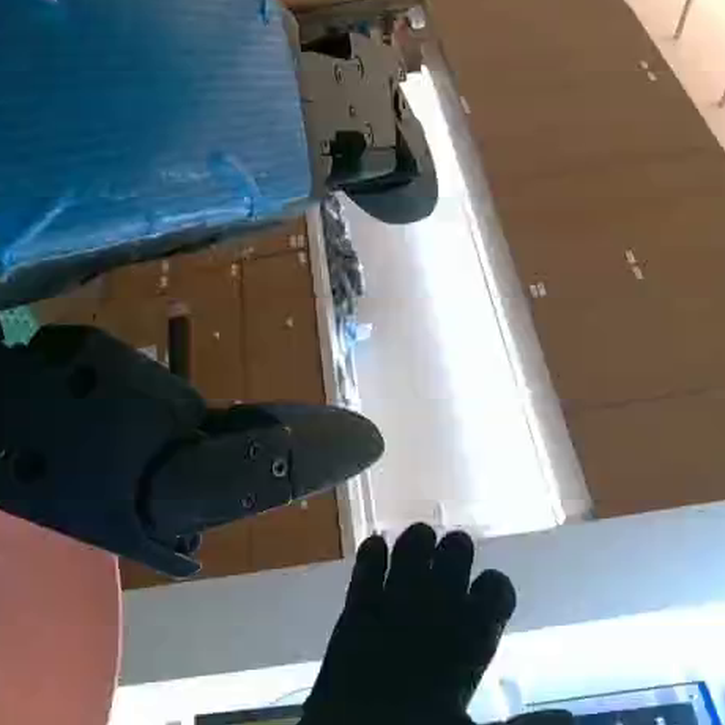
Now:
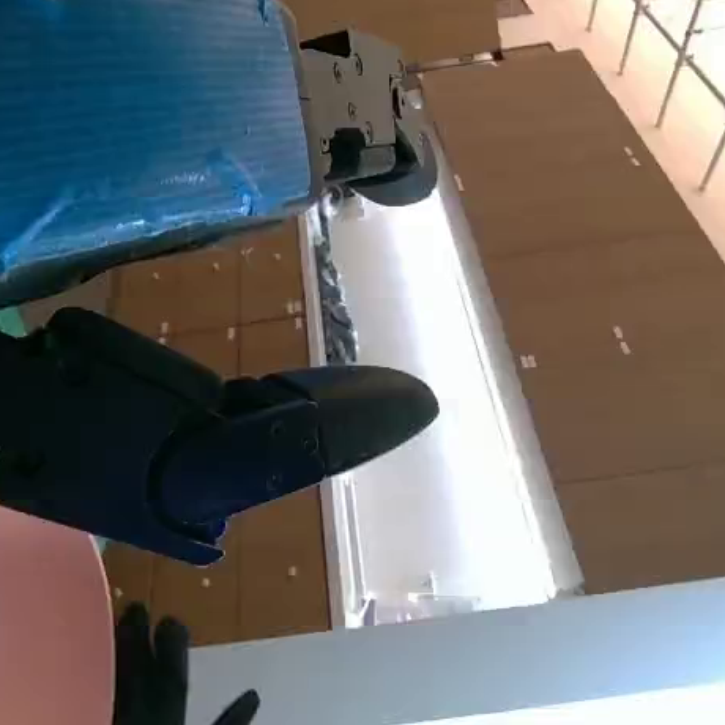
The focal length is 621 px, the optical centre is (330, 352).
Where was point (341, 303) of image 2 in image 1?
[345, 236]
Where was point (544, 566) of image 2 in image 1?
[553, 492]
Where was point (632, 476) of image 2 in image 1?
[643, 402]
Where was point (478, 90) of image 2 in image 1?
[485, 3]
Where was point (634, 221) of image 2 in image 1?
[649, 139]
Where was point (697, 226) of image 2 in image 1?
[716, 142]
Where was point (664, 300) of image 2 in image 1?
[679, 222]
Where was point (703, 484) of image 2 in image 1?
[715, 408]
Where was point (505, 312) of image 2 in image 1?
[513, 239]
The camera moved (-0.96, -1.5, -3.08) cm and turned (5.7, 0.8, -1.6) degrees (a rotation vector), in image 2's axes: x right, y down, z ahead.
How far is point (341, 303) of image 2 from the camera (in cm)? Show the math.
Same point in image 1: (345, 236)
Lens distortion: small
Without the rotation = (345, 236) rotated by (-5.7, -0.8, 1.6) degrees = (339, 299)
Disparity in y = 299 - 303 = -4 px, too small to triangulate
Estimated depth ≈ 270.7 cm
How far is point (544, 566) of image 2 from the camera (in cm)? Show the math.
Same point in image 1: (553, 492)
Lens distortion: small
Without the rotation = (553, 492) rotated by (-5.7, -0.8, 1.6) degrees = (544, 564)
Disparity in y = 564 - 566 = -2 px, too small to triangulate
Estimated depth ≈ 190.4 cm
